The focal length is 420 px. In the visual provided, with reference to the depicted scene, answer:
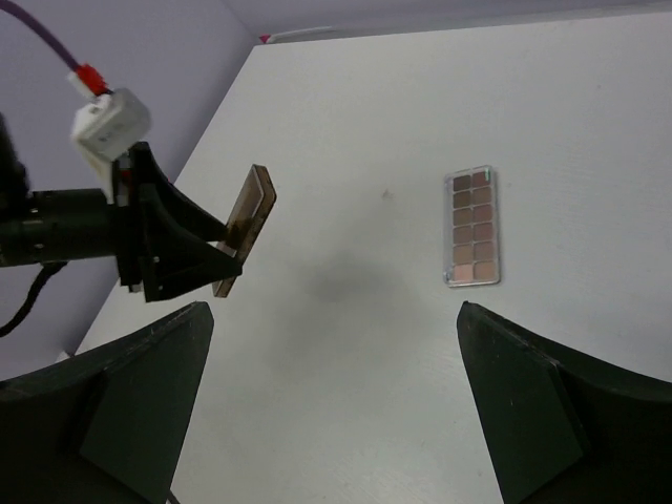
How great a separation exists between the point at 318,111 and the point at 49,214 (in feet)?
1.45

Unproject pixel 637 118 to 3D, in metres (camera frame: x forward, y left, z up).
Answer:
(0.379, -0.283, 0.123)

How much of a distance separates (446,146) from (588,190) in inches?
6.38

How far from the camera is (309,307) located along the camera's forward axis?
49.9cm

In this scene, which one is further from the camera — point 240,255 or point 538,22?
point 538,22

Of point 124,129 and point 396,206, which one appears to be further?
point 396,206

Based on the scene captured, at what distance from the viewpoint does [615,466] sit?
64 millimetres

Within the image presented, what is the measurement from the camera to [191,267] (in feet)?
1.15

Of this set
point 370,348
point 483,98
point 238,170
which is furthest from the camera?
point 238,170

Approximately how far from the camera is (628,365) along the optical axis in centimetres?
31.1

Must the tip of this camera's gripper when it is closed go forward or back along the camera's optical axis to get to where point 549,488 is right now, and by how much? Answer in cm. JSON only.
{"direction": "back", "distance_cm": 6.6}

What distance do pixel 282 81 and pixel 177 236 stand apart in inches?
19.79

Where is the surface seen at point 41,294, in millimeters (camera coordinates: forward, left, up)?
(724, 515, -78)

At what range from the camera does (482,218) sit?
1.382 ft

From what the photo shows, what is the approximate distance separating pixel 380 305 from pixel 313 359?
0.10 meters

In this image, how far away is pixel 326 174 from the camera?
578 mm

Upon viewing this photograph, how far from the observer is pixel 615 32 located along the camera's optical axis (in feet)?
1.40

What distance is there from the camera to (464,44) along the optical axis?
1.759 ft

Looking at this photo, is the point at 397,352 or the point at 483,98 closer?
the point at 397,352

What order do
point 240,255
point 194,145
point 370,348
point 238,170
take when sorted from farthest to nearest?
point 194,145
point 238,170
point 370,348
point 240,255

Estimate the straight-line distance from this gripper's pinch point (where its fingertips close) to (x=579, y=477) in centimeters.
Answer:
9.0

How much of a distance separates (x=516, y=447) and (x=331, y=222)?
447mm

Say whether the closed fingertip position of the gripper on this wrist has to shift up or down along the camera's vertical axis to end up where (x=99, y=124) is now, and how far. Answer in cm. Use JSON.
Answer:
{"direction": "up", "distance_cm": 10.5}

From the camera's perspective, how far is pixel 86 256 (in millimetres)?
306

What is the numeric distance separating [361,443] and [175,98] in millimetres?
707

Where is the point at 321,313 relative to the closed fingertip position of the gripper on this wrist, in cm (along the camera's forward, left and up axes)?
(33.6, 1.2, -5.3)

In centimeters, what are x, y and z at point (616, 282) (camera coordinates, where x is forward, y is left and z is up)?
(33.6, -23.4, -2.7)
